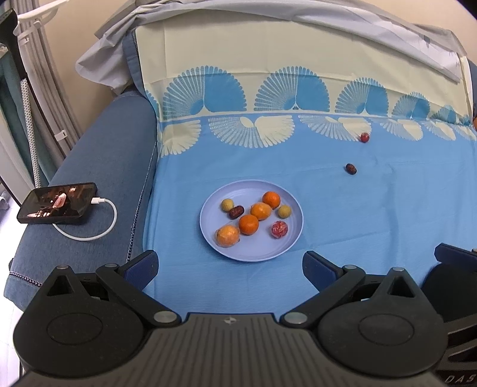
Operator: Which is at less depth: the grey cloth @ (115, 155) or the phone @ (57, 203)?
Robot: the phone
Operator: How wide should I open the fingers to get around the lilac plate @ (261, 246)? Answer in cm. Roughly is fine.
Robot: 20 centimeters
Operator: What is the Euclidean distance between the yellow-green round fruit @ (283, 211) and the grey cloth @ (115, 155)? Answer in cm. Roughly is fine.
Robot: 36 centimeters
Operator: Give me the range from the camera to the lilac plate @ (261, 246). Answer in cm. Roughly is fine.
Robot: 40 centimeters
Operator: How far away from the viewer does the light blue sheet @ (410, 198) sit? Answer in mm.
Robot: 432 millimeters
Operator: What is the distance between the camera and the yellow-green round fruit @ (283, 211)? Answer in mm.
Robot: 428 millimeters
